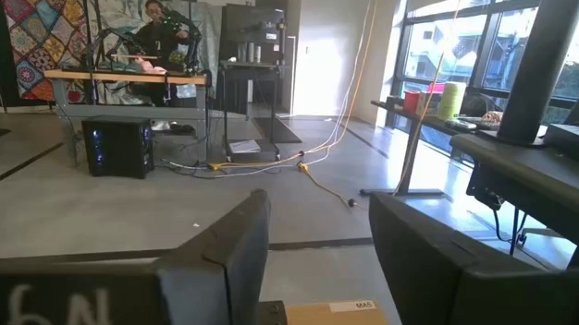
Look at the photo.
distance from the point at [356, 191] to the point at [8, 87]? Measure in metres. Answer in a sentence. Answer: That's roughly 5.11 m.
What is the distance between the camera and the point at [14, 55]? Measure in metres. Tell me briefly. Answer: Approximately 4.17 m.
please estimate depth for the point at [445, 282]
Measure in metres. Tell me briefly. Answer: About 0.06 m.
